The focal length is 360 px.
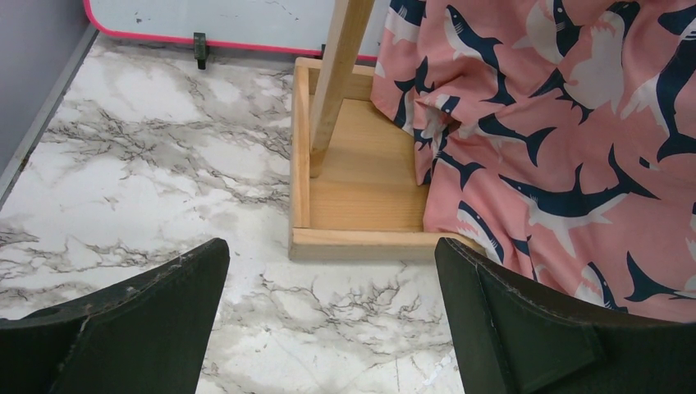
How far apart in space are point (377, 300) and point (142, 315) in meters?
0.31

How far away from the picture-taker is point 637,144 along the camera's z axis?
0.921ft

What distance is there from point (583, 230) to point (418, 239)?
178 mm

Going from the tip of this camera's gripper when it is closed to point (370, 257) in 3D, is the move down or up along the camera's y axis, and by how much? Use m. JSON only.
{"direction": "down", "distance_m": 0.041}

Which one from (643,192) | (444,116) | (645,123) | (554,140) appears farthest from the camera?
(444,116)

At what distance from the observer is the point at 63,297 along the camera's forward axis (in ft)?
1.02

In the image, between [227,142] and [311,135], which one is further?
[227,142]

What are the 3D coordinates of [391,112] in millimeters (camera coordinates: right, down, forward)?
(52, -115, 464)

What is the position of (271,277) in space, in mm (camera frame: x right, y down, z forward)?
(-81, 78, 359)

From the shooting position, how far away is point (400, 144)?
0.47 meters

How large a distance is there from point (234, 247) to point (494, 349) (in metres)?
0.31

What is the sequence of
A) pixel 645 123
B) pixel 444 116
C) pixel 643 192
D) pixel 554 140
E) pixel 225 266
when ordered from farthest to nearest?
pixel 444 116 > pixel 554 140 > pixel 643 192 > pixel 645 123 > pixel 225 266

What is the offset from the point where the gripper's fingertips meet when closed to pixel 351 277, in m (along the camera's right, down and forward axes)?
(0.008, 0.062, 0.231)

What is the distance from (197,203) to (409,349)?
0.27 metres

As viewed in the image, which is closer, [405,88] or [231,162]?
[231,162]

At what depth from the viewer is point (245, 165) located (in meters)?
0.41

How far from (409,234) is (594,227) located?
0.19 m

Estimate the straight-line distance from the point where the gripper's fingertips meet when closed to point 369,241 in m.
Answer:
0.20

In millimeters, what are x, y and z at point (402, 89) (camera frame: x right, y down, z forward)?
(65, -141, 449)

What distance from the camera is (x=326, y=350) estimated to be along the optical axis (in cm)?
34.2

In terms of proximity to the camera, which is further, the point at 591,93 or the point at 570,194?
the point at 570,194

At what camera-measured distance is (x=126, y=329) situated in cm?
7.9

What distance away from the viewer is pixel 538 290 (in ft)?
0.29

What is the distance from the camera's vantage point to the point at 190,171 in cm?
38.7

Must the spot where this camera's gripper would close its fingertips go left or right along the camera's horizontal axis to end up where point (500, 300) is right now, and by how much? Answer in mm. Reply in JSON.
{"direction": "right", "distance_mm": 45}

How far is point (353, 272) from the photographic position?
0.38 m

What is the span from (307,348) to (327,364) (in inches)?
0.96
